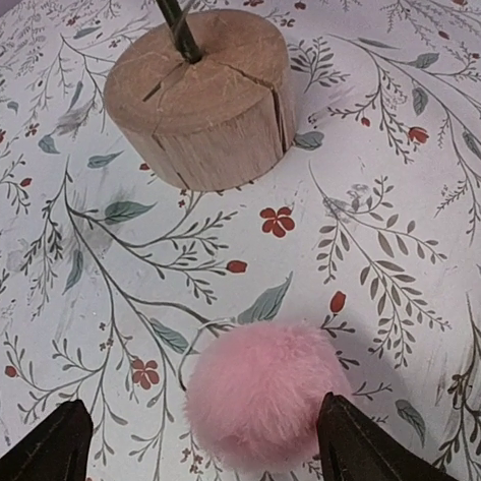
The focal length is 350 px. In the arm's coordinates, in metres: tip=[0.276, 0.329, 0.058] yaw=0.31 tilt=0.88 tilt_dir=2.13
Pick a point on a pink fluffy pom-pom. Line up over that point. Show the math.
Pink fluffy pom-pom: at (262, 398)
Where the gripper would land: (211, 416)
Error right in the image ≈ 0.017 m
Error up in the image ≈ 0.005 m
Image right, in the arm's axes = (cos(yaw), sin(yaw)) = (cos(0.31), sin(0.31)) = (0.952, 0.305)
Image up, in the arm's axes = (-sin(yaw), cos(yaw)) = (-0.305, 0.952)
Move = error right × image right + error up × image up = 0.017 × (0.952, 0.305) + 0.005 × (-0.305, 0.952) = (0.015, 0.010) m
Goal = tip + move = (0.276, 0.329) + (0.015, 0.010) = (0.291, 0.339) m
Distance to move = √(0.015² + 0.010²) = 0.018 m
Lined up before moving (within 0.02 m)? 0.018 < 0.02, so yes
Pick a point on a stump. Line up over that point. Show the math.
Stump: at (201, 97)
Where the gripper would land: (211, 416)
Error right in the image ≈ 0.005 m, after correcting for the viewing angle (in raw pixels, the point is left of the landing spot)
Error up in the image ≈ 0.122 m
Image right, in the arm's axes = (cos(yaw), sin(yaw)) = (cos(0.31), sin(0.31)) = (0.952, 0.305)
Image up, in the arm's axes = (-sin(yaw), cos(yaw)) = (-0.305, 0.952)
Move = error right × image right + error up × image up = 0.005 × (0.952, 0.305) + 0.122 × (-0.305, 0.952) = (-0.032, 0.118) m
Goal = tip + move = (0.276, 0.329) + (-0.032, 0.118) = (0.244, 0.447) m
Distance to move = √((-0.032)² + 0.118²) = 0.122 m
Lined up before moving (within 0.02 m)? 0.122 ≥ 0.02, so no
